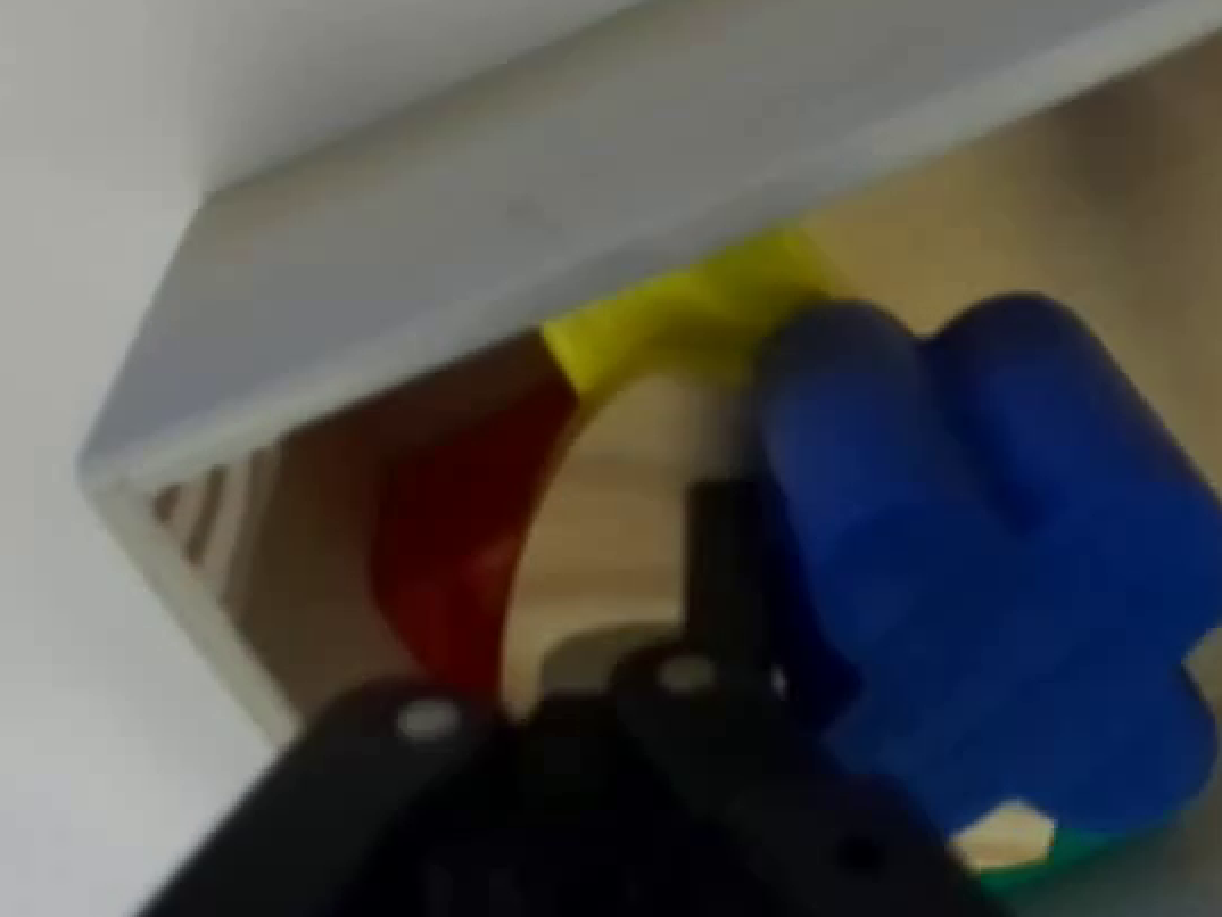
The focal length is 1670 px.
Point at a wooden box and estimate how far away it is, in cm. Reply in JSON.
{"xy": [827, 83], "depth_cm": 14.7}
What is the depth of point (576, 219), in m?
0.145
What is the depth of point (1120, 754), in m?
0.145
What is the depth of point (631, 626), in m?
0.174
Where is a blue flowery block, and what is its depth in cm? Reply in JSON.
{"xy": [1009, 665], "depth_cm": 14.1}
